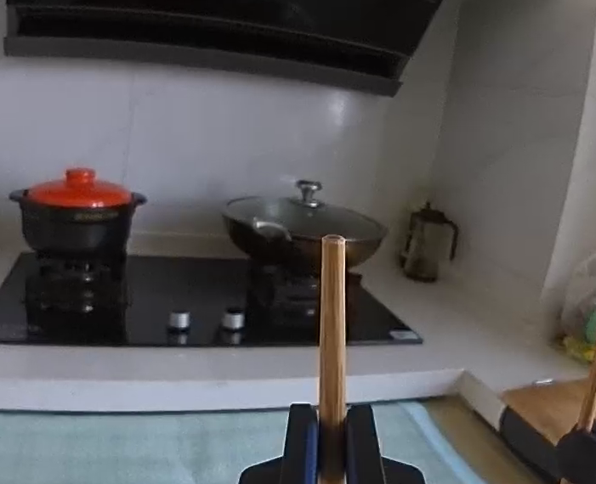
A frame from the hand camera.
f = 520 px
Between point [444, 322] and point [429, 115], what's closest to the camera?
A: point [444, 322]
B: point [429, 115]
A: point [444, 322]
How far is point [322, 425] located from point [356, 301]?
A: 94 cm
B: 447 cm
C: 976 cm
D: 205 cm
A: 94 cm
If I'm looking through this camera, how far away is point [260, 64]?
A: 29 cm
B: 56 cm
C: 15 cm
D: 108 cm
D: 108 cm
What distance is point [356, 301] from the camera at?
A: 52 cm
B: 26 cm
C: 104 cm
C: 104 cm
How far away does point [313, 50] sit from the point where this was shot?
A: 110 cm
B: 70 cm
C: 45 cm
A: 110 cm
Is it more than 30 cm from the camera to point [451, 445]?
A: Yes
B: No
A: Yes
